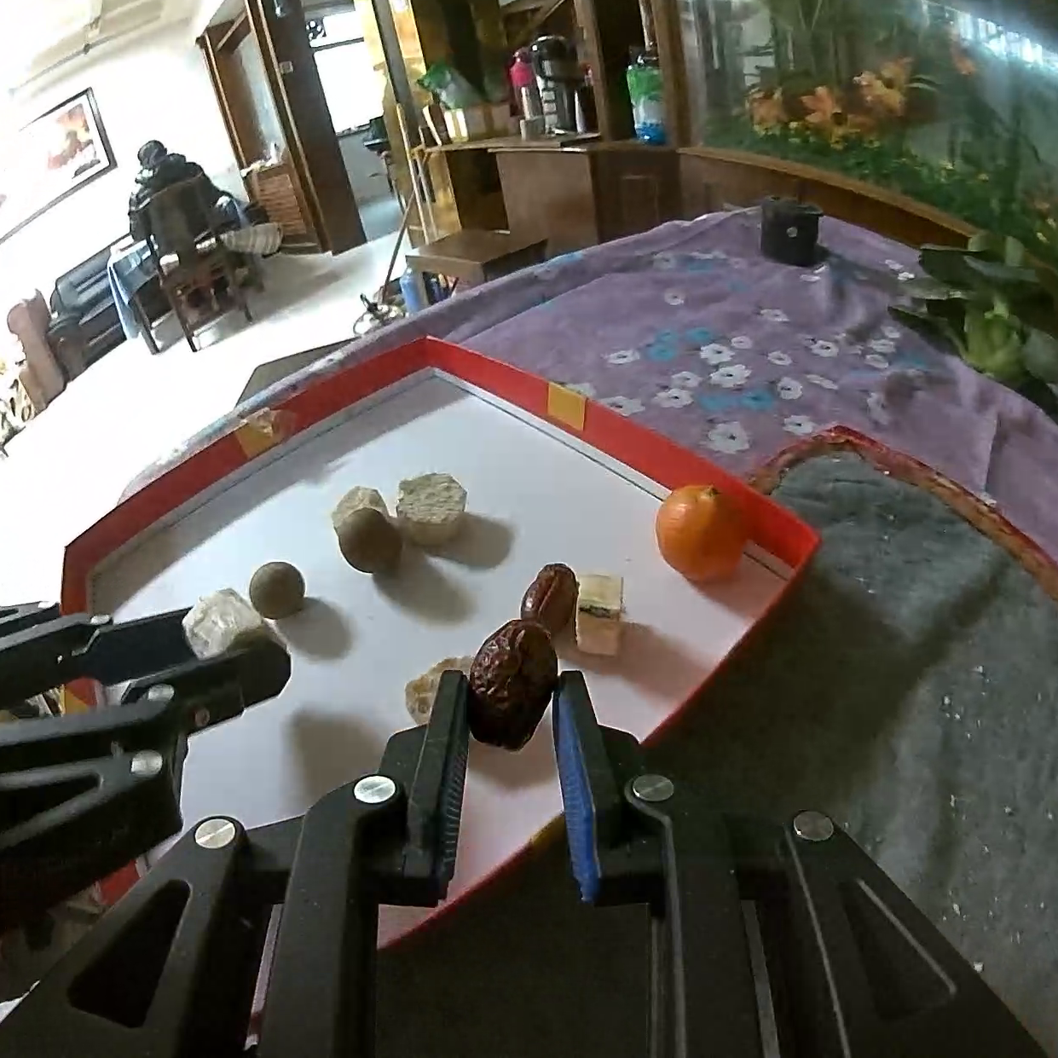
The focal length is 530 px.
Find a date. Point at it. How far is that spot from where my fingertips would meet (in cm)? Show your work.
Where the fingertips would meet: pixel (506, 700), depth: about 12.9 cm
Date: pixel (512, 679), depth: about 11.0 cm
Forward = object depth - fingertip depth = 11.0 - 12.9 = -1.9 cm
Right of the fingertips: about 0.1 cm
Down from the fingertips: about -1.0 cm
Straight-line distance = sqrt(forward^2 + right^2 + down^2) = sqrt((-1.9)^2 + 0.1^2 + (-1.0)^2) = 2.1 cm
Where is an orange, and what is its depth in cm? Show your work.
Pixel: (702, 532)
Edges: (701, 485), (701, 581)
Size in pixels = 581 - 485 = 96 px
Actual size: about 3.3 cm
Distance from the camera = focal length * actual size / size in pixels = 530 * 3.3 / 96 = 18.2 cm
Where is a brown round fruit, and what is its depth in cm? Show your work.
Pixel: (370, 544)
Edges: (349, 515), (390, 570)
Size in pixels = sqrt((390 - 349)^2 + (570 - 515)^2) = 69 px
Actual size: about 2.7 cm
Distance from the camera = focal length * actual size / size in pixels = 530 * 2.7 / 69 = 20.7 cm
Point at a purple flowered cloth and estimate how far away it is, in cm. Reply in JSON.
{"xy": [735, 351], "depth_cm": 30.2}
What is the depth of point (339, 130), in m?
2.965
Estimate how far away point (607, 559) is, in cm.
19.9
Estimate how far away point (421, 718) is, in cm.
15.1
